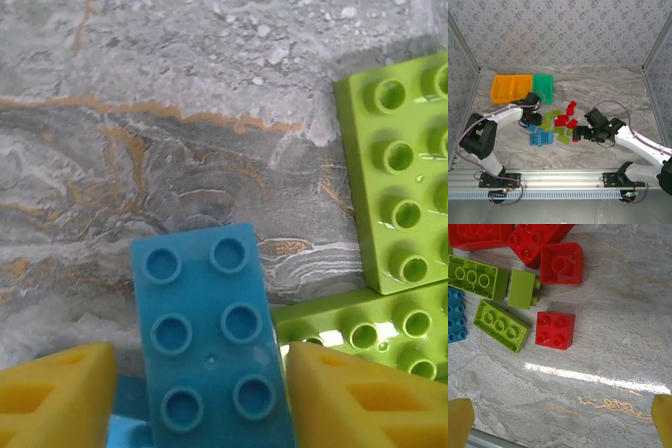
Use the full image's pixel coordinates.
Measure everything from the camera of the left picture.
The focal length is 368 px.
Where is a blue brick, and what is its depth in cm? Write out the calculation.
Position in the image: (209, 327)
Endpoints: (143, 353), (275, 334)
Size in pixels = sqrt((275 - 143)**2 + (353 - 334)**2) = 133 px
True size ~ 3.1 cm
Distance = focal length * true size / size in pixels = 368 * 3.1 / 133 = 8.6 cm
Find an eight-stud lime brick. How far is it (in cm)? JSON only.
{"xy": [414, 178], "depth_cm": 10.3}
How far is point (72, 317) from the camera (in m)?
0.113
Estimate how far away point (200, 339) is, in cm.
8.5
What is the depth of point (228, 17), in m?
0.100
